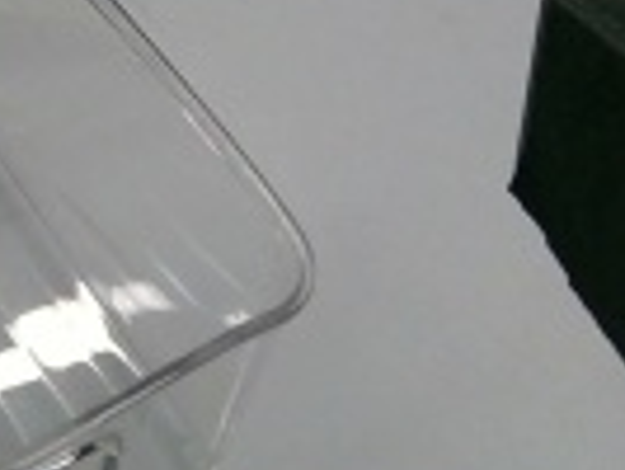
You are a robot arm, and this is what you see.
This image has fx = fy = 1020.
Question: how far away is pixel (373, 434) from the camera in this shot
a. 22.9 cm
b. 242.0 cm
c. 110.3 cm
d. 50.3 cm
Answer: a. 22.9 cm

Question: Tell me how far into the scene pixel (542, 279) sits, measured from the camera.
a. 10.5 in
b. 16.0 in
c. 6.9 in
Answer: a. 10.5 in

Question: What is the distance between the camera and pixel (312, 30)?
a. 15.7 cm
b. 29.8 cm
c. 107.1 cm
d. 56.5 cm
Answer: b. 29.8 cm

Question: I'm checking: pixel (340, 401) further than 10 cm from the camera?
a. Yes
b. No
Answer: a. Yes

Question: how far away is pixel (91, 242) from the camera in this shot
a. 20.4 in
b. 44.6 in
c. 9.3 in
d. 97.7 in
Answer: c. 9.3 in

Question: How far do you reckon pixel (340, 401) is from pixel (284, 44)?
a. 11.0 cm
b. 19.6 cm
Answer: a. 11.0 cm

